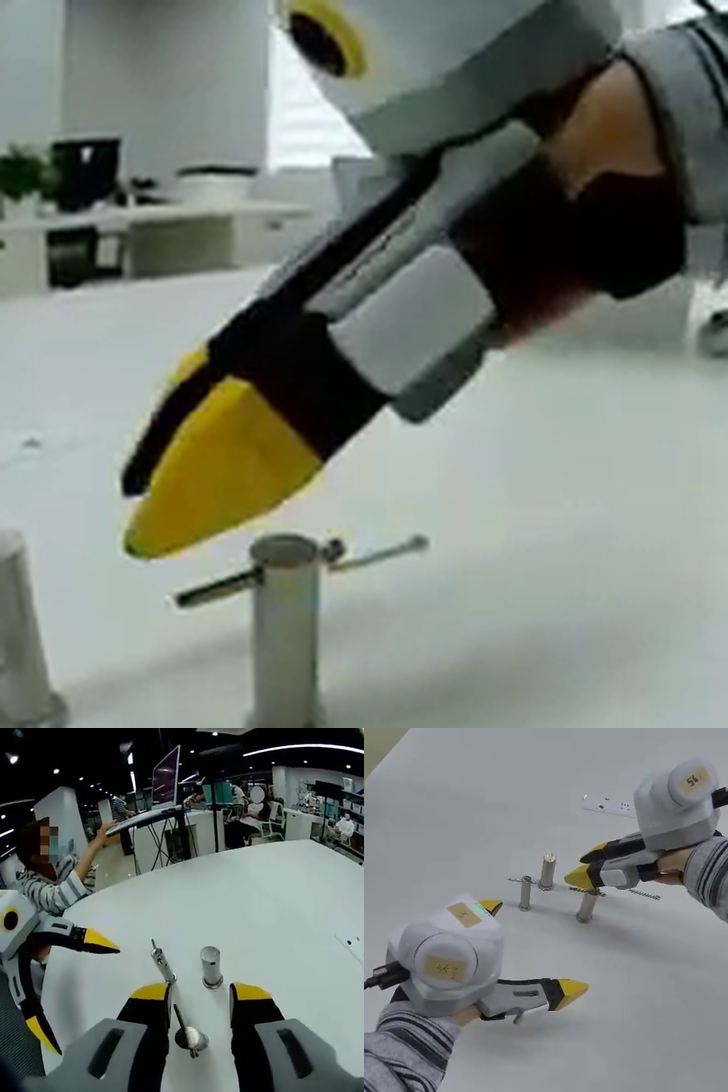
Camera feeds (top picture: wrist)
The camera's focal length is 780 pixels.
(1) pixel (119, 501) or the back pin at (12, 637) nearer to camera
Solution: The back pin at (12, 637).
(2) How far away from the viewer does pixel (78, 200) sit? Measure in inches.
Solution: 134.9 inches.
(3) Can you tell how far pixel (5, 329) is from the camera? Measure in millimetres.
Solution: 804 millimetres.
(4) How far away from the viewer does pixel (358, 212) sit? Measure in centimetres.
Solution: 22.3 centimetres.
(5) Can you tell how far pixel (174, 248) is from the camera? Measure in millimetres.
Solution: 3532 millimetres.
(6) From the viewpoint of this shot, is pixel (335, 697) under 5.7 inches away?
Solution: Nope.
